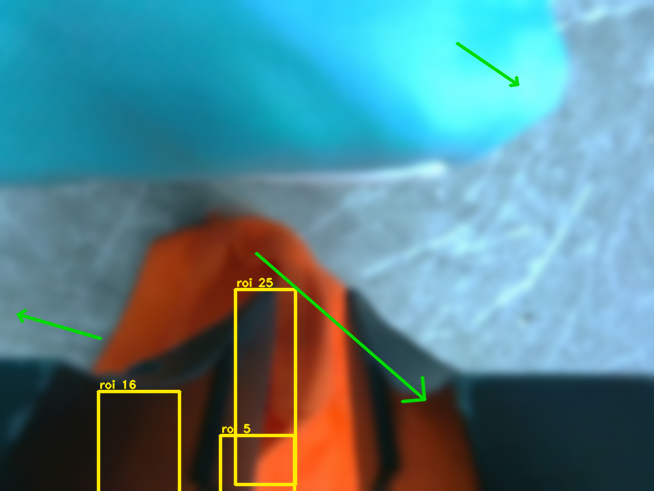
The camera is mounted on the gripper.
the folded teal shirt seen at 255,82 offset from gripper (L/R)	0.6 cm left
